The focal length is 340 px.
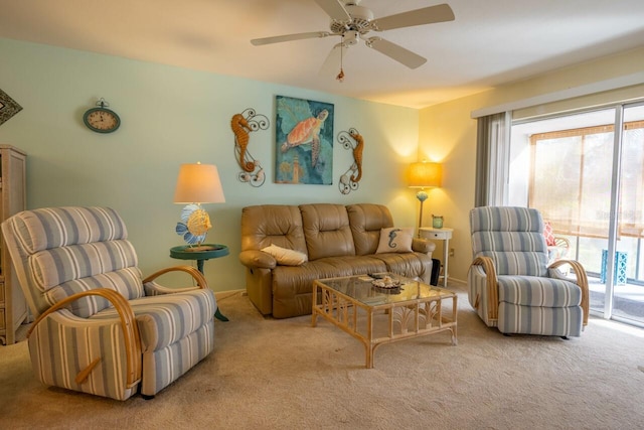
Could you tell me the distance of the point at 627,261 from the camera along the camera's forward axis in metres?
4.13

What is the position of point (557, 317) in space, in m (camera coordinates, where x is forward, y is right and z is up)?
(2.69, 1.86, -0.81)

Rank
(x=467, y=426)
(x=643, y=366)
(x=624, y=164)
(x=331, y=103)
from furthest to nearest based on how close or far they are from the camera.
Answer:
1. (x=331, y=103)
2. (x=624, y=164)
3. (x=643, y=366)
4. (x=467, y=426)

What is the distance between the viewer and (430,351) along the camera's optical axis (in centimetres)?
248

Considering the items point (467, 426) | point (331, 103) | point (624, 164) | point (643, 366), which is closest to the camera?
point (467, 426)

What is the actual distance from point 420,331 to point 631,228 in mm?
3283

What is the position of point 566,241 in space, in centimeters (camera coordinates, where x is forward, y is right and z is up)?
(436, 310, -33)

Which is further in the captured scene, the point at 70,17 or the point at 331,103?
the point at 331,103

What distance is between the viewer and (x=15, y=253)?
1.88 meters

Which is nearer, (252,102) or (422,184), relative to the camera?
(252,102)

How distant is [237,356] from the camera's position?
236 centimetres

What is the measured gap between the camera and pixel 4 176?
8.09 ft

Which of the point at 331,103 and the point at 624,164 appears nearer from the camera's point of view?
the point at 624,164

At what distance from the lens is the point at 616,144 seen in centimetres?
320

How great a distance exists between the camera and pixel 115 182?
11.0ft

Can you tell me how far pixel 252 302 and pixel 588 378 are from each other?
2.76 metres

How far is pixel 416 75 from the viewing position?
3.65 m

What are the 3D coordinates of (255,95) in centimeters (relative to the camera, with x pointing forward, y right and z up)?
(392, -77, 137)

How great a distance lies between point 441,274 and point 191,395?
358 cm

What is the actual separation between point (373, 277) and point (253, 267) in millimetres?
1104

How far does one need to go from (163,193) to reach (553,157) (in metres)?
4.63

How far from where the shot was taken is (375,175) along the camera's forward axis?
479 centimetres

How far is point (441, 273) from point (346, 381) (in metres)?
2.94
